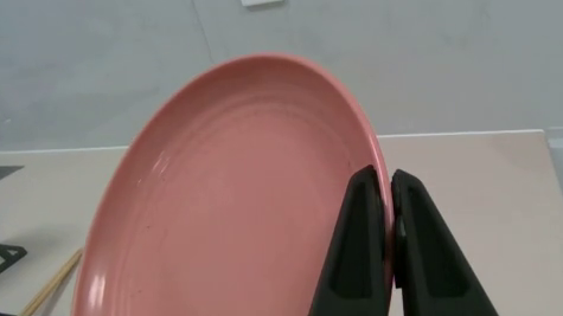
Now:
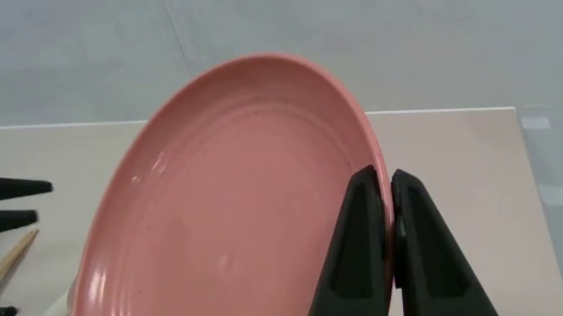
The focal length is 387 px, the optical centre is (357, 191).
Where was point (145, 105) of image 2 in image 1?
hidden
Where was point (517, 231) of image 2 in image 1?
[548, 255]
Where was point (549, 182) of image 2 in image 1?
out of view
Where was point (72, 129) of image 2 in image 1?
[115, 152]
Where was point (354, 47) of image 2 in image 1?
[382, 73]
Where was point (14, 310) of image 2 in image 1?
out of view
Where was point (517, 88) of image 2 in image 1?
[544, 110]
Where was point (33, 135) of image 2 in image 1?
[80, 158]
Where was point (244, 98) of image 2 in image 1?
moved
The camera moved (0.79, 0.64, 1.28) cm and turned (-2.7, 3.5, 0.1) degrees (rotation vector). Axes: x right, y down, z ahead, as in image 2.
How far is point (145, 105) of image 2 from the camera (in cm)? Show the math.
Match in image 1: hidden, so can't triangulate
Depth by eye ≈ 85.7 cm
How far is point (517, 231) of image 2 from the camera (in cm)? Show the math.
Match in image 1: (548, 255)
Lens distortion: small
With the camera's turn undone = (548, 255) rotated by (2.7, -3.5, -0.1) degrees = (518, 235)
Disparity in y = 235 - 231 = 4 px, too small to triangulate
Depth by eye ≈ 42.4 cm
